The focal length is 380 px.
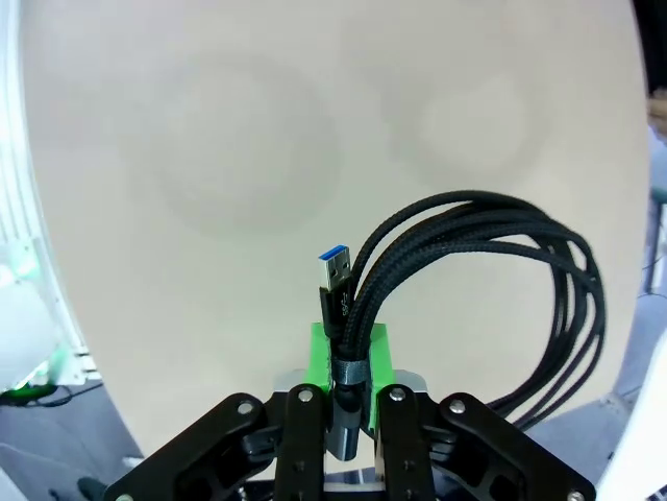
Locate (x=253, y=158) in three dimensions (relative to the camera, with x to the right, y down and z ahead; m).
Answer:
(-0.061, -0.075, 0.269)

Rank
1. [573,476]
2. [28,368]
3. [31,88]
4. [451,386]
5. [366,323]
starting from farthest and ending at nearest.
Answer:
[28,368], [451,386], [31,88], [366,323], [573,476]

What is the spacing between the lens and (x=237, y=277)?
29.7 centimetres

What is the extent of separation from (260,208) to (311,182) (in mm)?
43

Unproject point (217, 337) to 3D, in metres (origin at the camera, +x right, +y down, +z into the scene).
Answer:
(-0.104, 0.068, 0.314)

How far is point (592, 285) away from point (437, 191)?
165mm

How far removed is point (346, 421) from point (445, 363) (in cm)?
23.1

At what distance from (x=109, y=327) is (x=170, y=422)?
11.9cm

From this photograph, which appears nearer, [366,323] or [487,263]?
[366,323]

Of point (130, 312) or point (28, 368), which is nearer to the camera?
point (130, 312)

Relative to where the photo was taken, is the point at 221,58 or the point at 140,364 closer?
the point at 221,58

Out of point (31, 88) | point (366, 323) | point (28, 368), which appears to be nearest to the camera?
point (366, 323)

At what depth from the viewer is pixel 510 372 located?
348 mm

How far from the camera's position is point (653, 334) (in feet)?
4.718

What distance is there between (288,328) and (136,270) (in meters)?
0.140

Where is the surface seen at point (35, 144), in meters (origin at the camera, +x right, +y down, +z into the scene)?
(-0.266, -0.101, 0.248)

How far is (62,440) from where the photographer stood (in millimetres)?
1371

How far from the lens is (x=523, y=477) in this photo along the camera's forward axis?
0.238 feet

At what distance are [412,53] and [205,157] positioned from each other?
173 mm

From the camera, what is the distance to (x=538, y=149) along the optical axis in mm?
278

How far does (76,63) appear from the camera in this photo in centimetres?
23.1

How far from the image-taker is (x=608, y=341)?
1.148 feet

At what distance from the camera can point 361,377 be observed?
13.1 centimetres
